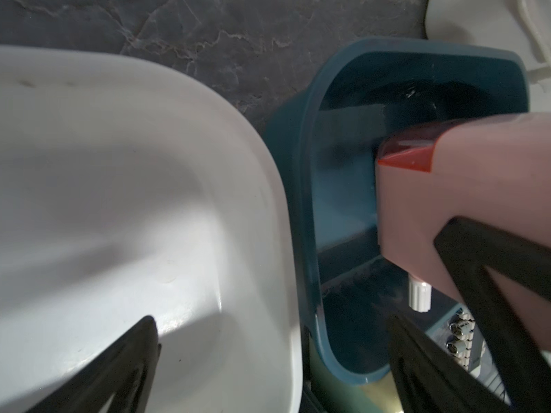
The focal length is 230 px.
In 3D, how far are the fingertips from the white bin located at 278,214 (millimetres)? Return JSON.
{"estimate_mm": 47}
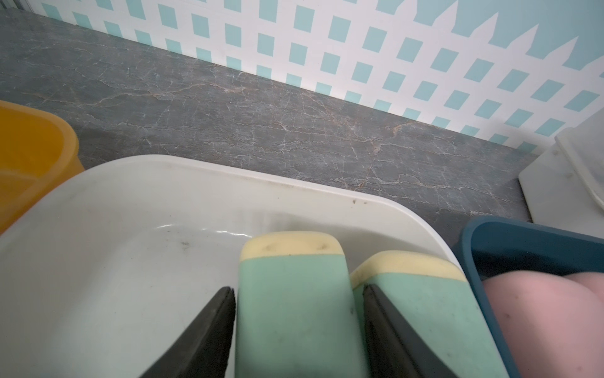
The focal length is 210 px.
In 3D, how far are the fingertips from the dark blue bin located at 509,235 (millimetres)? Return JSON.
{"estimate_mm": 190}
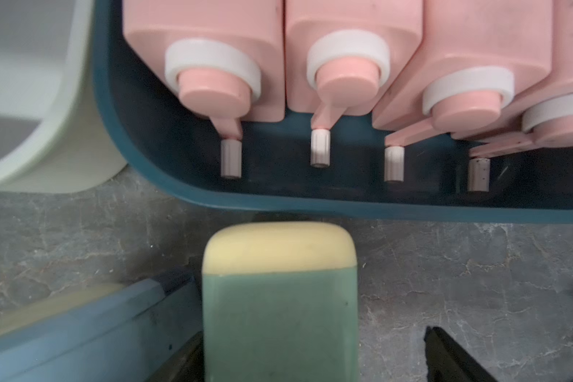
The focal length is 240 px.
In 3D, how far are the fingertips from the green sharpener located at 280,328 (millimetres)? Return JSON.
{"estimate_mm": 26}
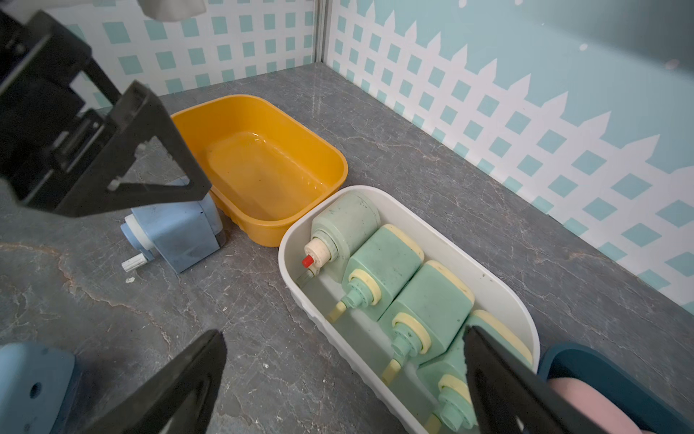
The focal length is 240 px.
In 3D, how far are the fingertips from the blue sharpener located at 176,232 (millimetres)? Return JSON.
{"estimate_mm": 212}
